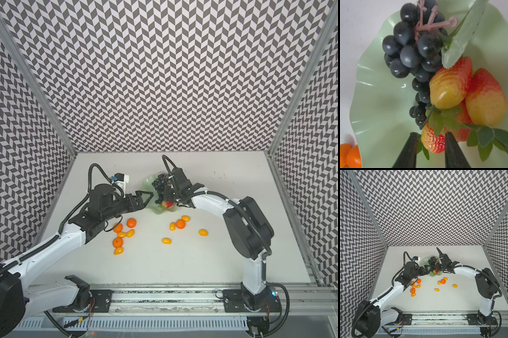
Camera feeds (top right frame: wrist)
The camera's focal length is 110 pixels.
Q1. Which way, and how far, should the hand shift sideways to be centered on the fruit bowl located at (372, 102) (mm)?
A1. My estimate is 84 millimeters to the left.

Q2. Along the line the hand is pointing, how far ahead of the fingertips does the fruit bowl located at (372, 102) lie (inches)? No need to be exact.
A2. About 3 inches.

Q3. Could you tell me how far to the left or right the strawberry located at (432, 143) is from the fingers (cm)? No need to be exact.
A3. It's 1 centimeter to the right.

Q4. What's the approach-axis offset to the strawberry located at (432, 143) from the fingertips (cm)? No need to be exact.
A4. That'd be 2 centimeters.

